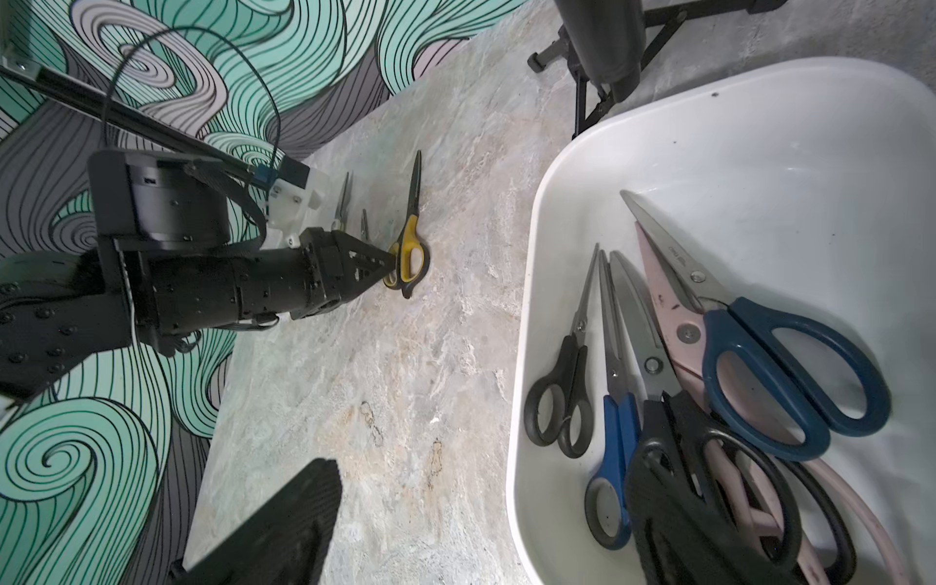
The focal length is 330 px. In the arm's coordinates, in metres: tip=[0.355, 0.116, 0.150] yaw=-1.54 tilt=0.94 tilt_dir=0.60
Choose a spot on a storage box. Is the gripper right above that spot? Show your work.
Storage box: at (759, 151)
Where the gripper would land: (608, 434)
Gap right in the image ≈ 0.094 m
Gap up in the image ≈ 0.138 m
Image right, in the arm's axes = (cos(yaw), sin(yaw)) = (cos(-1.54), sin(-1.54)) = (0.031, -1.000)
Image up, in the arm's axes = (-sin(yaw), cos(yaw)) = (1.000, 0.031)
Move = gap right × image right + gap up × image up = 0.094 × (0.031, -1.000) + 0.138 × (1.000, 0.031) = (0.141, -0.090) m
Goal = tip + move = (0.355, 0.116) + (0.141, -0.090) = (0.496, 0.026) m
Length of the move = √(0.141² + (-0.090)²) = 0.167 m
Lined up (within 0.02 m)? 0.167 ≥ 0.02, so no
